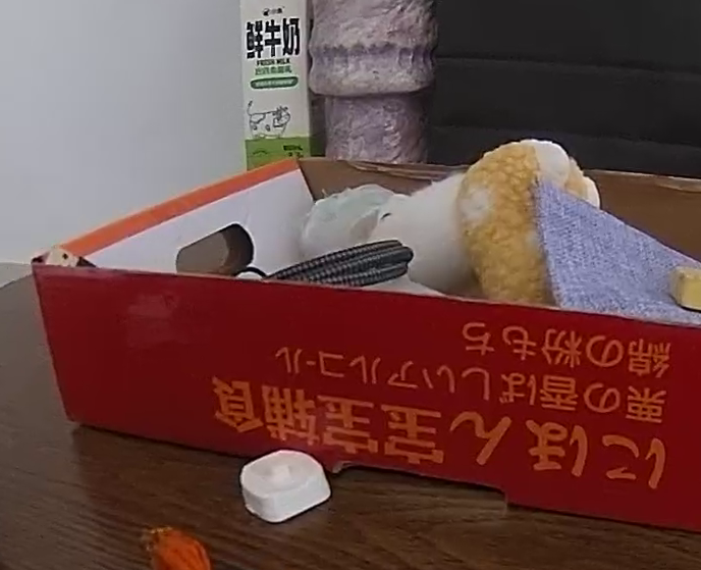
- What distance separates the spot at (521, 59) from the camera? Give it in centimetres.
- 62.8 centimetres
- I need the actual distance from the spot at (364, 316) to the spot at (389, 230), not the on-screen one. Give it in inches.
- 5.9 inches
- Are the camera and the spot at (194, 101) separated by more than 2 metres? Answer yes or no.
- no
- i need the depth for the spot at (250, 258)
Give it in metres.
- 0.411 metres
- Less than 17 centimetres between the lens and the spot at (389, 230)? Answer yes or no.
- no
